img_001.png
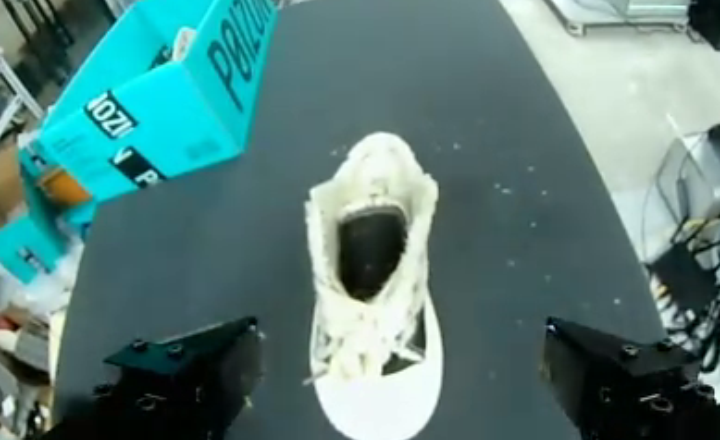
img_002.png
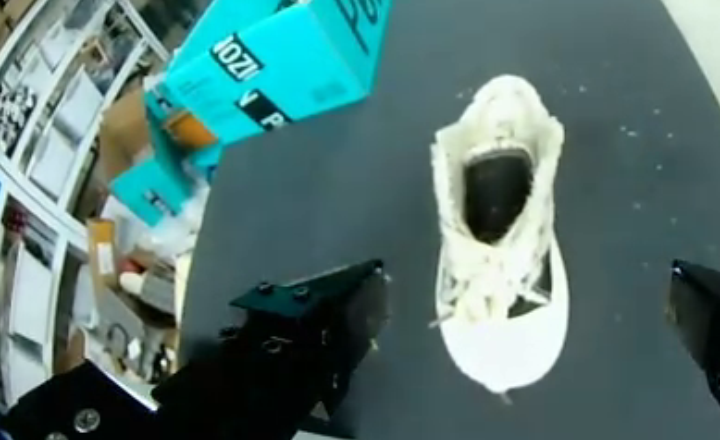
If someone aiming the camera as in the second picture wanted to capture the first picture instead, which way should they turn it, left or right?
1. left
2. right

2. right

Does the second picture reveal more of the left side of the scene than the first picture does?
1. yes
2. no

1. yes

